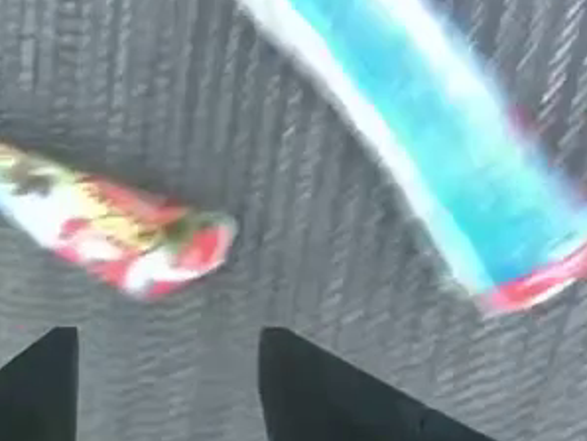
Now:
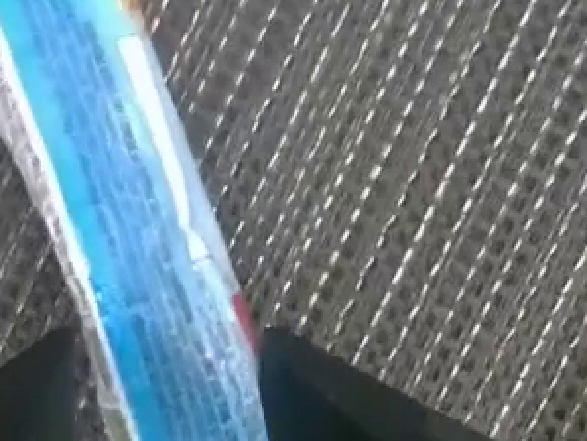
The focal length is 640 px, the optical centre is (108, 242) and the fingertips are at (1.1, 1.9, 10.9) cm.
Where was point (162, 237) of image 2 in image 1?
[426, 84]
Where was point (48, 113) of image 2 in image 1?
[319, 22]
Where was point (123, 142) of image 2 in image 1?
[381, 21]
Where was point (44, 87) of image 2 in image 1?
[311, 6]
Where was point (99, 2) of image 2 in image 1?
out of view
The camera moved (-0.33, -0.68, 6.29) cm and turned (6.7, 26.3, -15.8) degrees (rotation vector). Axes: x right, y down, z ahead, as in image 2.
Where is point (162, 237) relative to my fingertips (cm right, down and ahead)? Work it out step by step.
Same point in image 1: (426, 84)
Lens distortion: small, but the parallax is too slight for a reliable depth
Estimated depth: about 11.9 cm
Right of the camera = (x - centre x) * depth / focal length = (162 - 108) * 11.9 / 640 = 1.0 cm
Down from the camera = (y - centre y) * depth / focal length = (237 - 242) * 11.9 / 640 = -0.1 cm
Offset = (right, down, depth) - fingertips = (1.0, -0.1, 11.9) - (1.1, 1.9, 10.9) = (-0.1, -2.0, 1.0) cm
Between the fingers? no
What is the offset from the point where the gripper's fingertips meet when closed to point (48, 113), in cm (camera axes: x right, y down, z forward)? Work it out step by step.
Same point in image 1: (319, 22)
Lens distortion: small
Corrected for the turn = (319, 22) rotated by (-6.7, -26.3, 15.8) degrees = (57, 134)
Disparity in y = 134 - 113 = 21 px
Pixels from centre = 134 - 242 = -108 px
Depth = (focal length * move down - pixels from centre * move ahead) / disparity = (640 * (-0.68) - (-108) * 6.29) / 21 = (-435.2 - (-679.32)) / 21 = 244.12 / 21 = 11.6 cm
Right of the camera = (x - centre x) * depth / focal length = (48 - 108) * 11.6 / 640 = -1.1 cm
Down from the camera = (y - centre y) * depth / focal length = (113 - 242) * 11.6 / 640 = -2.3 cm
Offset = (right, down, depth) - fingertips = (-1.1, -2.3, 11.6) - (1.1, 1.9, 10.9) = (-2.2, -4.2, 0.7) cm
Between the fingers? no
